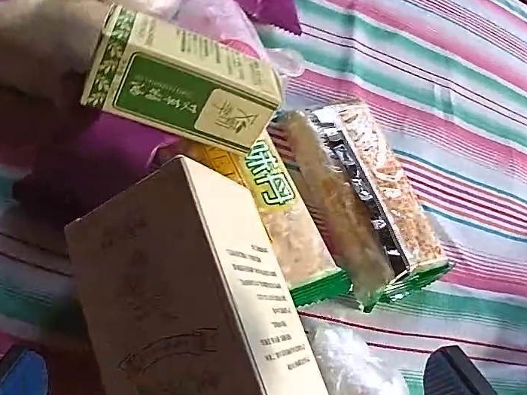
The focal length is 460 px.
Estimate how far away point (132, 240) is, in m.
0.135
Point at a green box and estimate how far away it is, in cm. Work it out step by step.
Pixel: (181, 82)
Endpoints: (168, 132), (202, 35)
Size in the image = sqrt((202 - 168)^2 + (132 - 35)^2) = 103 px
Real size ≈ 3.9 cm
Depth = focal length * real size / size in the image = 460 * 3.9 / 103 = 17.4 cm
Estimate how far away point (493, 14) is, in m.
0.350
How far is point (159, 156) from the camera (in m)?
0.178
